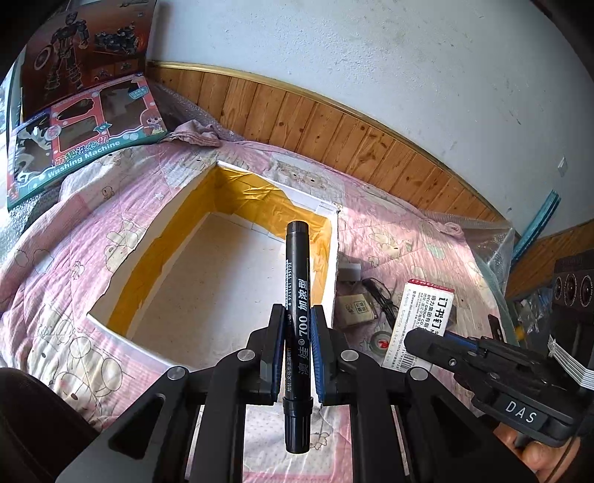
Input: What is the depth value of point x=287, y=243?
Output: 13.6cm
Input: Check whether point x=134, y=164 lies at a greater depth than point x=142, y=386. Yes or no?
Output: yes
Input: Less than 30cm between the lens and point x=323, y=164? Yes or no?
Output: no
